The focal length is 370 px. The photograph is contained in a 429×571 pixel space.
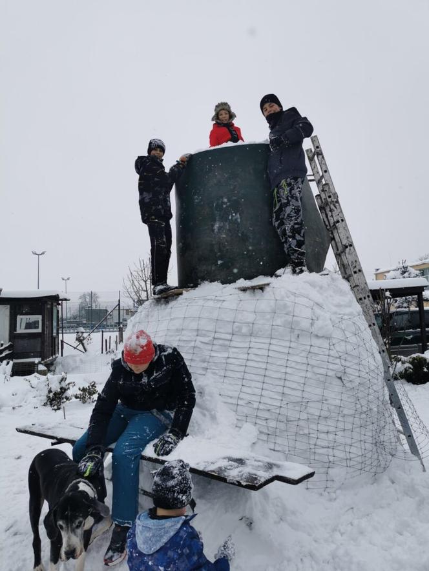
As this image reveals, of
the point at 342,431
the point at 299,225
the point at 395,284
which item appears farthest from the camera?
the point at 395,284

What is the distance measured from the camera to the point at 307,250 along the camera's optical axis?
13.7 ft

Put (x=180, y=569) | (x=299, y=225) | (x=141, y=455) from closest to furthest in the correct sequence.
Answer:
(x=180, y=569) → (x=141, y=455) → (x=299, y=225)

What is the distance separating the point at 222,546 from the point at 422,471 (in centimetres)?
199

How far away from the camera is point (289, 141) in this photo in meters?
3.93

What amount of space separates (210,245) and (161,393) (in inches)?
73.3

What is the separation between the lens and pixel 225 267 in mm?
4062

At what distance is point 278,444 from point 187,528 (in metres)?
1.35

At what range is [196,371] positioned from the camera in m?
3.42

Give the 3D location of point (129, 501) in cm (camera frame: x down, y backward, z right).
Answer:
(141, -241, -55)

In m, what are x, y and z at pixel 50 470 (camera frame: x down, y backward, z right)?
(1.27, -2.52, -1.12)

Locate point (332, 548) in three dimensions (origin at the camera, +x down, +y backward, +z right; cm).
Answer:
(168, -236, 75)

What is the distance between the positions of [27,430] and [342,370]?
114 inches

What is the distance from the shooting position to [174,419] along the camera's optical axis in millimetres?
2732

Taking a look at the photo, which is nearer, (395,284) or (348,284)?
(348,284)

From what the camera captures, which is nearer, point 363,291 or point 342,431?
point 342,431

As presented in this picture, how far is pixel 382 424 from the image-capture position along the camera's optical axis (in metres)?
3.35

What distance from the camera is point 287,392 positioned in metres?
3.10

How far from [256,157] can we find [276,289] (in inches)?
64.6

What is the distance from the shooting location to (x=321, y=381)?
3156mm

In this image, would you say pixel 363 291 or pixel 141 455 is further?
pixel 363 291

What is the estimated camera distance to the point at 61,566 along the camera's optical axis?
2430 millimetres

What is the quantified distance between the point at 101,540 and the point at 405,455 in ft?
8.98
